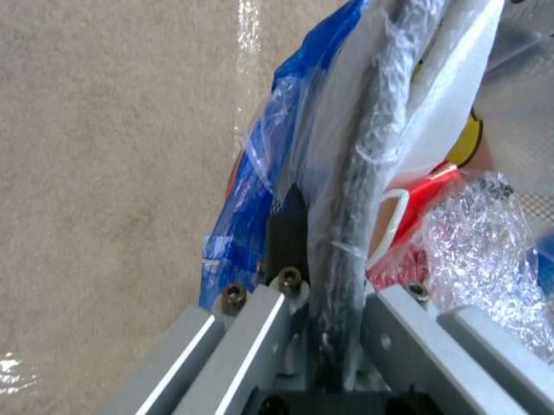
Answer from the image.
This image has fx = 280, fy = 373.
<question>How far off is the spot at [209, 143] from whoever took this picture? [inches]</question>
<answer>About 17.3 inches.</answer>
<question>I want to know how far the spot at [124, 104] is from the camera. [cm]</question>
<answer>Maybe 38.1 centimeters.</answer>
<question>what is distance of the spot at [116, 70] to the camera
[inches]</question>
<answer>15.0 inches or so.</answer>
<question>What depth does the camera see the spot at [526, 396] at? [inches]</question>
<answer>About 2.4 inches.</answer>
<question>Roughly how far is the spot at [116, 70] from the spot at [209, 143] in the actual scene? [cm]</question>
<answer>Close to 14.3 centimeters.</answer>
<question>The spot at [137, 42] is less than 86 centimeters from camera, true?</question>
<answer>yes</answer>
